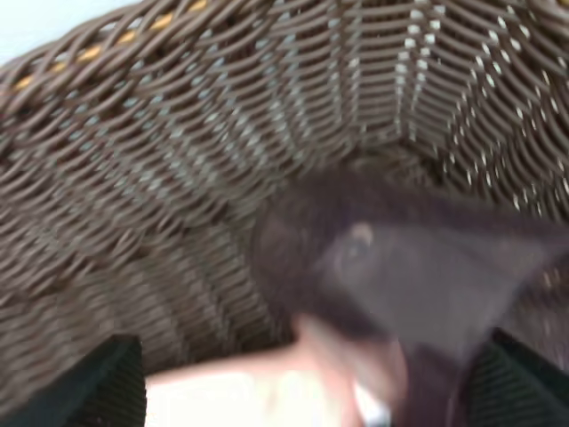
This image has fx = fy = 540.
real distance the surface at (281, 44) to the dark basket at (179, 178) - 0.067 m.
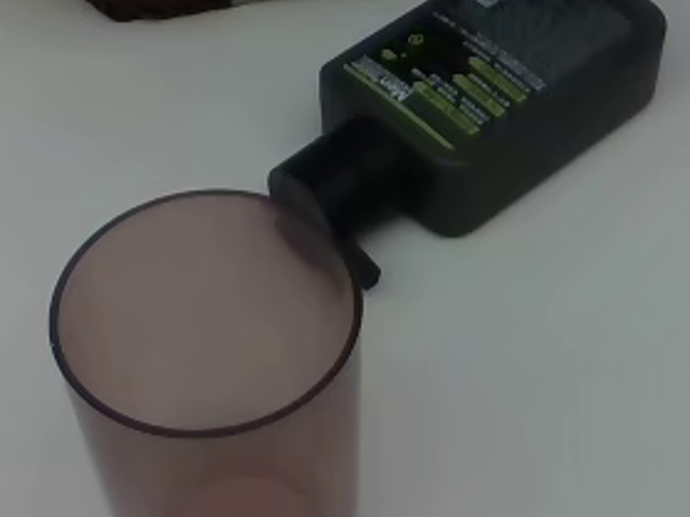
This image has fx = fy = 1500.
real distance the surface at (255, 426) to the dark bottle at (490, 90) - 0.177 m.
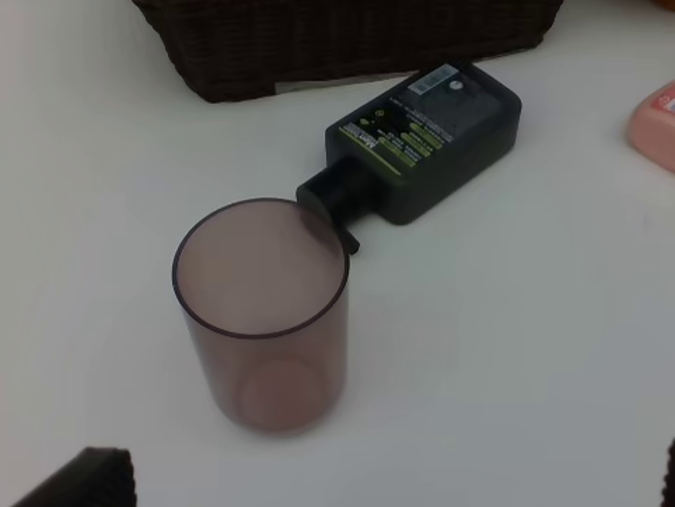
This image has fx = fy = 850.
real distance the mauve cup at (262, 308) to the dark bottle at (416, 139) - 0.134 m.
